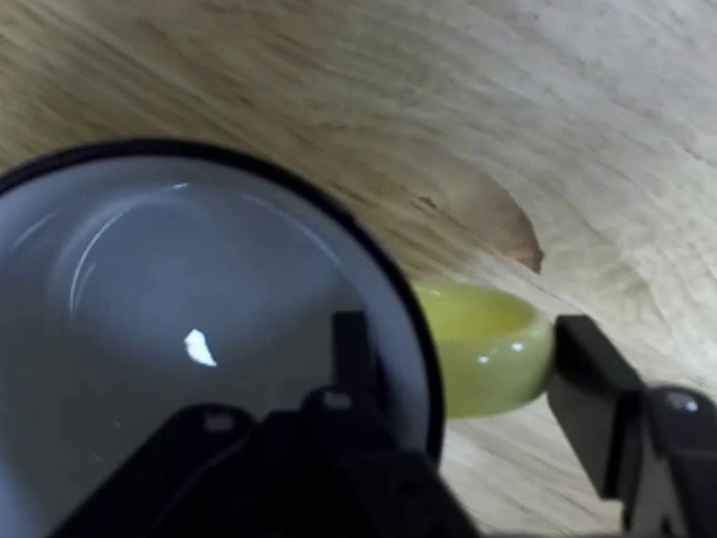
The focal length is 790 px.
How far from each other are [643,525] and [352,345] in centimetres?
5.8

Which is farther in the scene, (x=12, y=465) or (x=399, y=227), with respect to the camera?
(x=399, y=227)

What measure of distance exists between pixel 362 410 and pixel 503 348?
0.058 metres

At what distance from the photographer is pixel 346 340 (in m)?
0.151

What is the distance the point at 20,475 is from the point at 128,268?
0.061m

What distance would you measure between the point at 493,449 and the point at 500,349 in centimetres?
7.0

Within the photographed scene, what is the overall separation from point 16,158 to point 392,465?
150mm

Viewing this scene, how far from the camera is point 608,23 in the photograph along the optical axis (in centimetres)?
21.6

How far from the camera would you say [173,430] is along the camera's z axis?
4.55 inches

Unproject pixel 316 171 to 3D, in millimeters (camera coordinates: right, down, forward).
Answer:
(-12, -26, 214)

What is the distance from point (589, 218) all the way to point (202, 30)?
118 mm

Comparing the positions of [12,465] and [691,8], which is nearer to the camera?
[12,465]

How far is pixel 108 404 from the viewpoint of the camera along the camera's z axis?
203mm

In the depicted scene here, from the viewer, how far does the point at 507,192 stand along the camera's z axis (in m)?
0.221

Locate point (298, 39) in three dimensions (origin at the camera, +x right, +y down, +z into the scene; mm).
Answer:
(-16, -61, 208)

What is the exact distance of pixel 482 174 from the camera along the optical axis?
219 mm

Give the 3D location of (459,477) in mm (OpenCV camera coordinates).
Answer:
(30, 61, 233)

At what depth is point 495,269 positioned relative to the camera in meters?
0.224

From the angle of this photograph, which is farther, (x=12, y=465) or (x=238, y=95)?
(x=238, y=95)

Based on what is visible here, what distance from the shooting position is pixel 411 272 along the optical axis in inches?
8.75

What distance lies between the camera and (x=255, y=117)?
0.210 metres
